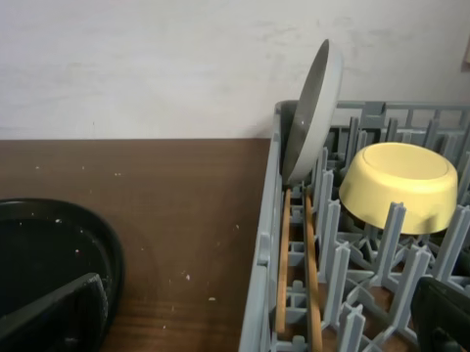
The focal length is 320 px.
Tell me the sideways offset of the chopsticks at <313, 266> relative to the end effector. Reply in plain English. That's 5.3 cm to the right.
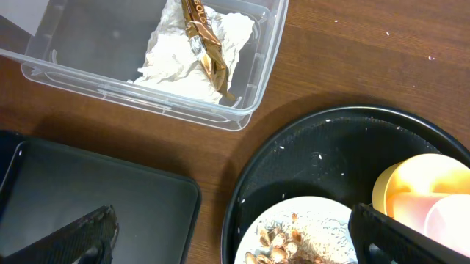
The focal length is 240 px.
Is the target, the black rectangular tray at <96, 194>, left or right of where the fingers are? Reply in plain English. Left.
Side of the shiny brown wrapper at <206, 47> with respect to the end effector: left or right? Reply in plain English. left
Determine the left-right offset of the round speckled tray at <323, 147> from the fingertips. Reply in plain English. Looks like 12.0 cm to the right.
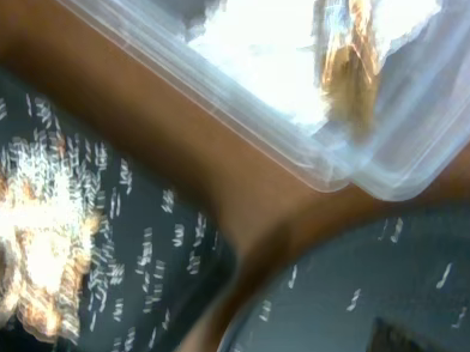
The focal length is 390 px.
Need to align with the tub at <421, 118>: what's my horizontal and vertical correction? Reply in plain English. Approximately 18.2 cm to the right and 0.1 cm up.
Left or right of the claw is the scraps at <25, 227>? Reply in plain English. Left, judging by the image.
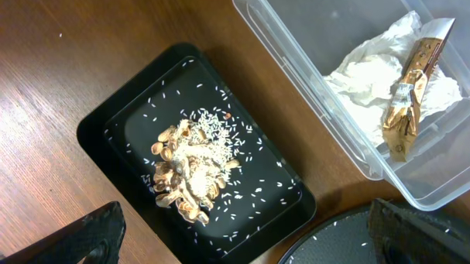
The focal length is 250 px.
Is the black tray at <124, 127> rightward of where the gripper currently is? nope
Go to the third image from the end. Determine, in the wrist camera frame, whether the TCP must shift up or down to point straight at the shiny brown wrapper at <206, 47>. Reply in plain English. Up, in the image.
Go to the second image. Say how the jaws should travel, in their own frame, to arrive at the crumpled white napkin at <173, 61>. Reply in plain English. Roughly 8.2 cm to the left, 1.8 cm up and 25.0 cm forward.
